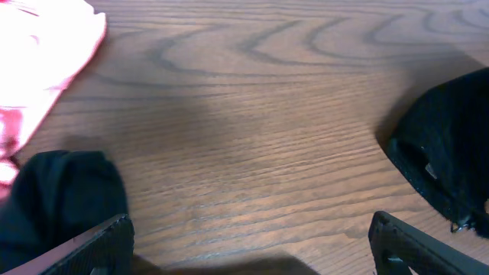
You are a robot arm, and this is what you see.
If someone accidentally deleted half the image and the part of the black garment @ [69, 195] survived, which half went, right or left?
right
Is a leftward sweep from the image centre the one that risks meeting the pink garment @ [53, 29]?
yes
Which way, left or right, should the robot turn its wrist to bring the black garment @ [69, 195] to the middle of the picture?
left
